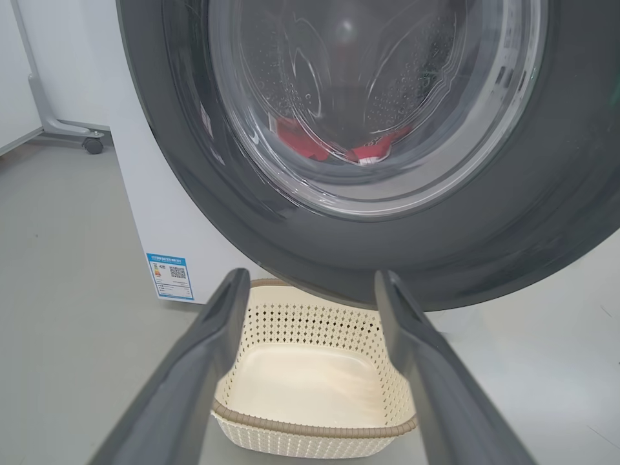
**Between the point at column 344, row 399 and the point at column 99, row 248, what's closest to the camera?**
the point at column 344, row 399

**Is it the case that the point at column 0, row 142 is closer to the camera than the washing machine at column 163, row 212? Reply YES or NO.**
NO

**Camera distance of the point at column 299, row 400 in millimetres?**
462mm

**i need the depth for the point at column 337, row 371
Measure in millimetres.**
511mm

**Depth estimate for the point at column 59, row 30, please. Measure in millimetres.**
910mm

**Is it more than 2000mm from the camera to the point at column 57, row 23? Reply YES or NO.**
NO

